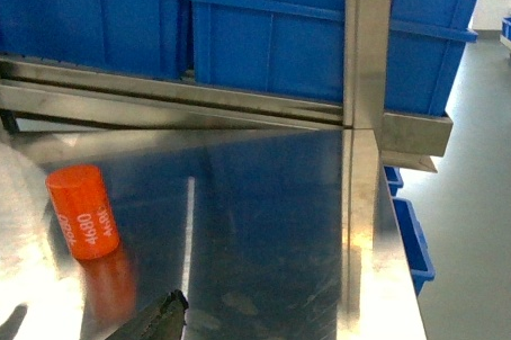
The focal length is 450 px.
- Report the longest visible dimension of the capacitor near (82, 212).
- 9.2 cm
